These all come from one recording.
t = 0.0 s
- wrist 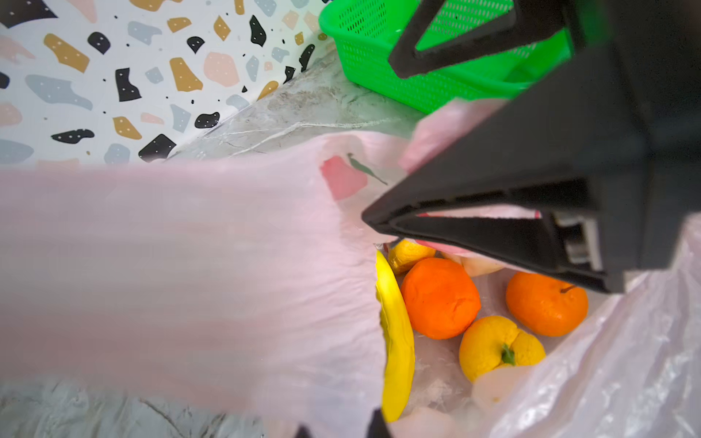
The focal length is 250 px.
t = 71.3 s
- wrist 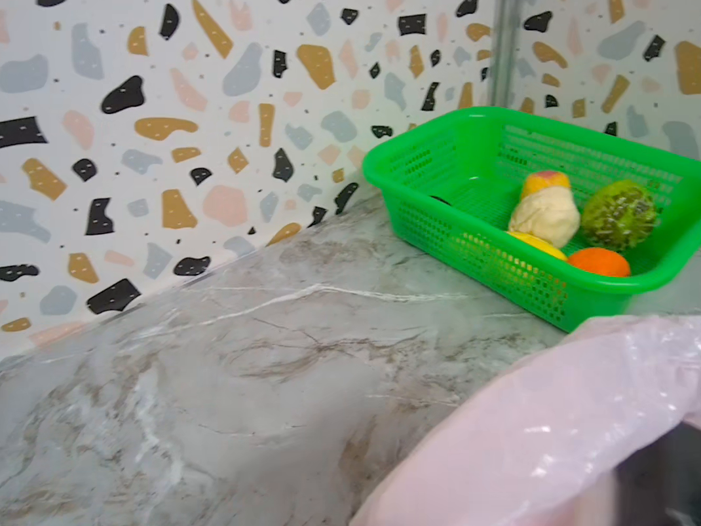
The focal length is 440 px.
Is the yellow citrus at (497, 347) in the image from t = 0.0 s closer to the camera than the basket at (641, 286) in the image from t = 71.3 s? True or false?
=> True
